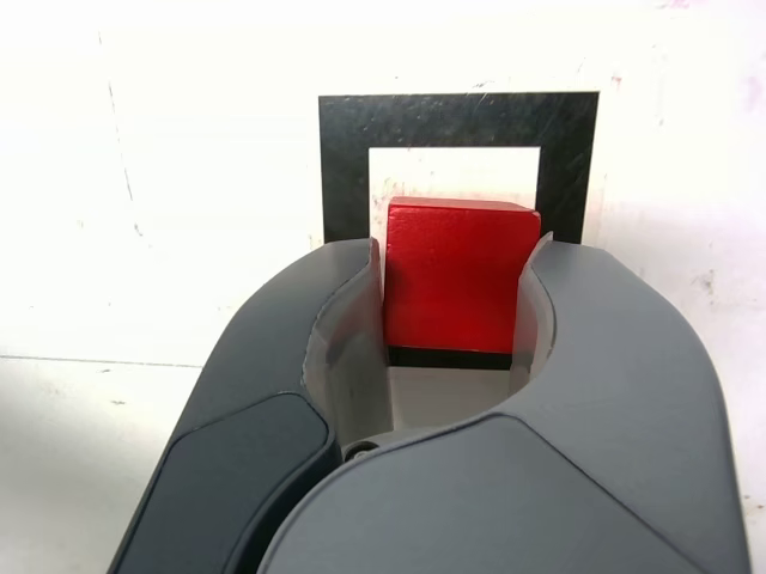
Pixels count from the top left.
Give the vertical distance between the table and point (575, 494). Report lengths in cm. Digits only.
13.1
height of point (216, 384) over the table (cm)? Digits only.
10.9
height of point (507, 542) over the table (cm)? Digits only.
13.6
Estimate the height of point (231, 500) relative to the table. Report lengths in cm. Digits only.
12.9
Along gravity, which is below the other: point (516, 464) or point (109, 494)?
point (109, 494)
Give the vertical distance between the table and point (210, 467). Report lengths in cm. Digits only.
12.5
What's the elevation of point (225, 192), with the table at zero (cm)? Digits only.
0.0
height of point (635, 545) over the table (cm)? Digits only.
13.6
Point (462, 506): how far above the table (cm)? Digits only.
13.2
